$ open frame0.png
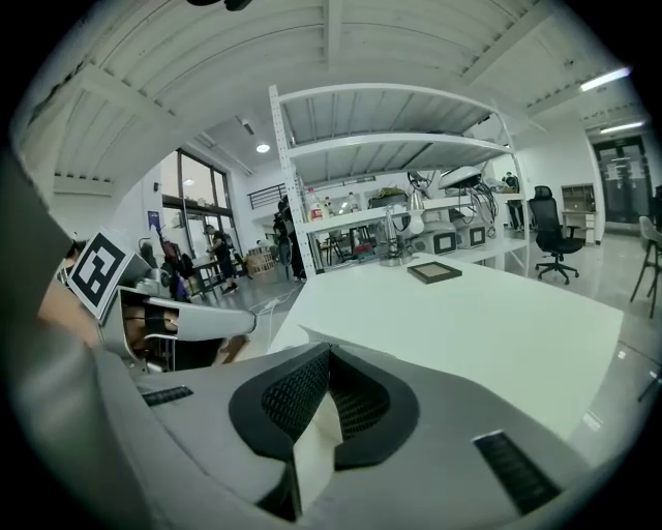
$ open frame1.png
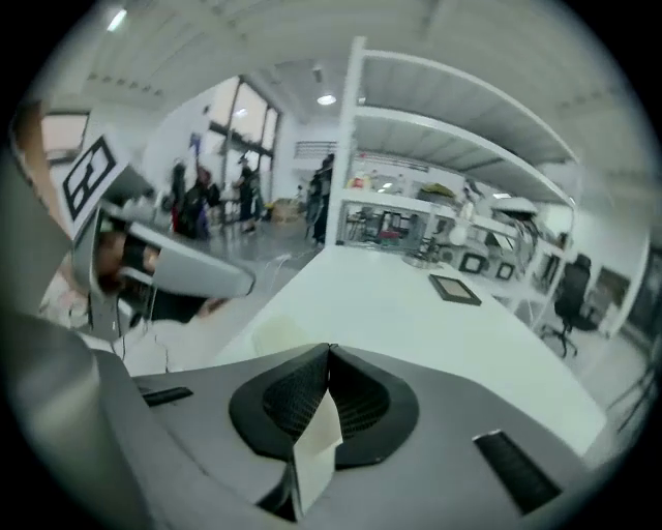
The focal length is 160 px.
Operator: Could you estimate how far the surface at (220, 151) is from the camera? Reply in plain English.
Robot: Estimated at 3.0 meters.
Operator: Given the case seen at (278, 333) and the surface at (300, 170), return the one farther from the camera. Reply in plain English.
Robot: the surface at (300, 170)
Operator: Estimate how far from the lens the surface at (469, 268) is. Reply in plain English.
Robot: Depth: 0.9 meters.
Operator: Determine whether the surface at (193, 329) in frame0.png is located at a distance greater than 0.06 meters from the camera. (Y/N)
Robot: Y
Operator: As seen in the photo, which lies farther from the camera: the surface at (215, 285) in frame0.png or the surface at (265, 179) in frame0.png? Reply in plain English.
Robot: It would be the surface at (265, 179) in frame0.png.
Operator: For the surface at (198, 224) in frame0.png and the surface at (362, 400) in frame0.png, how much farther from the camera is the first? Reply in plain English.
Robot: About 3.6 meters further away.
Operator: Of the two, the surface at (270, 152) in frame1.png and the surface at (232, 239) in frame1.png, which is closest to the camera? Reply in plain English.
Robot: Going with the surface at (232, 239) in frame1.png.
